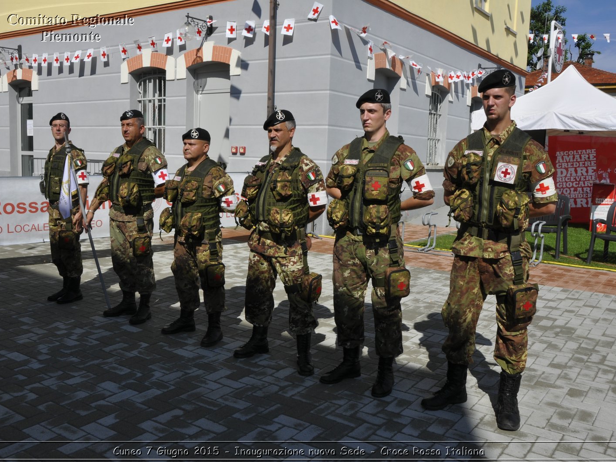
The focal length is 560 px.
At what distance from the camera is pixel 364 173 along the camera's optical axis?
425 centimetres

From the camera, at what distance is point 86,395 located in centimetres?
413

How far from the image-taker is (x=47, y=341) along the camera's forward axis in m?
5.24

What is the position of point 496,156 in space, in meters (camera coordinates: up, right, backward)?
(0.52, 1.32, -3.94)

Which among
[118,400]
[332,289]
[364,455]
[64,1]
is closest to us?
[364,455]

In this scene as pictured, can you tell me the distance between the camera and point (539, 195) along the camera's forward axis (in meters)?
3.89

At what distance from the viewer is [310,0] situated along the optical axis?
11.3 metres

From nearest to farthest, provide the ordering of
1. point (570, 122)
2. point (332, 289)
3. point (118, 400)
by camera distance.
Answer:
point (118, 400) → point (332, 289) → point (570, 122)

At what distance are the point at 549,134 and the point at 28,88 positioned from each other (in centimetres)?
1600

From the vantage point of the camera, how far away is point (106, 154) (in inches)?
576

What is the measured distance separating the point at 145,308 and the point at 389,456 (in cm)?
343

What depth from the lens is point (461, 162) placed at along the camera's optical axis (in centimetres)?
408

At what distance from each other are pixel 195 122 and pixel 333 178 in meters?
9.47

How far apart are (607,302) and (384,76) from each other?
789cm

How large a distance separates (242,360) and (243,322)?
3.79 feet

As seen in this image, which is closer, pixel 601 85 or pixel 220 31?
pixel 220 31

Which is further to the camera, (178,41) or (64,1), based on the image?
(64,1)

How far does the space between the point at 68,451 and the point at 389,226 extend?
8.60ft

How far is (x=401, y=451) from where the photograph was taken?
346 centimetres

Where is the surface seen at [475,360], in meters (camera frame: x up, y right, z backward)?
(-1.20, 1.54, -5.16)

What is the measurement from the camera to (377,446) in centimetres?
351

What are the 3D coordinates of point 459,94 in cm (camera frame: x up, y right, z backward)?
(408, 453, -1677)
